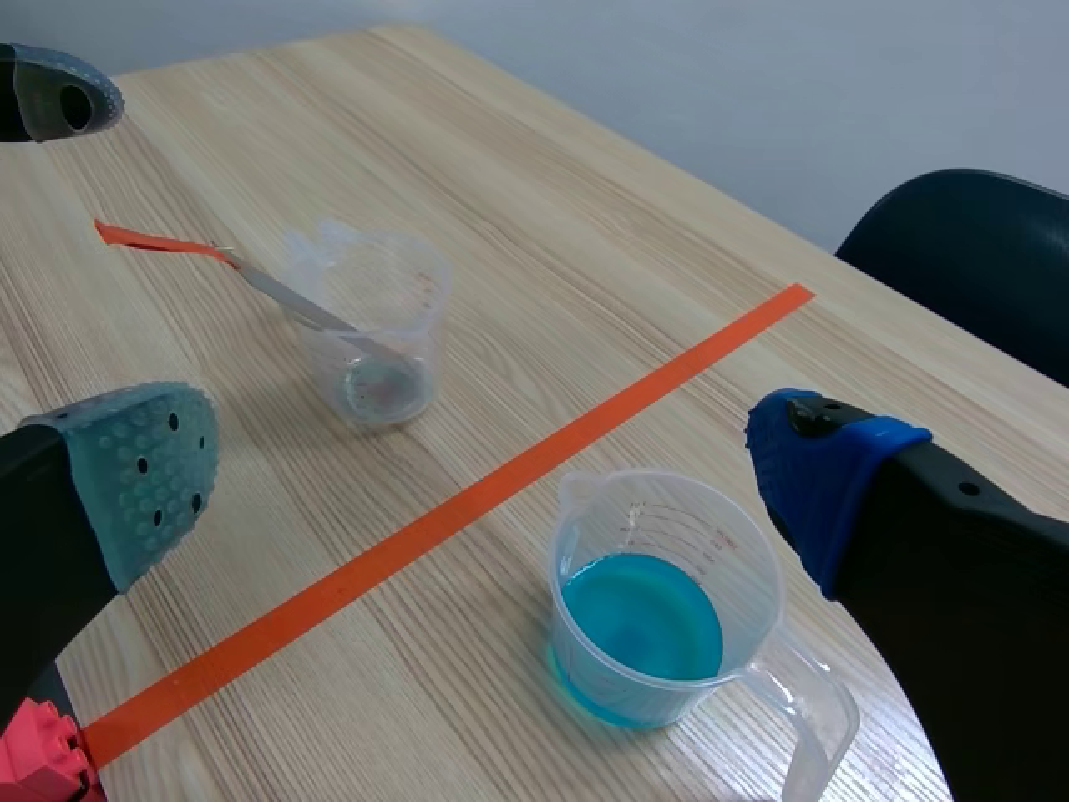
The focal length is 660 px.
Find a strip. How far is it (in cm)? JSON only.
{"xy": [191, 684], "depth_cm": 28.9}
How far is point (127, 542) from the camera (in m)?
0.091
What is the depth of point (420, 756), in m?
0.278
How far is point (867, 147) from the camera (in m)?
1.031
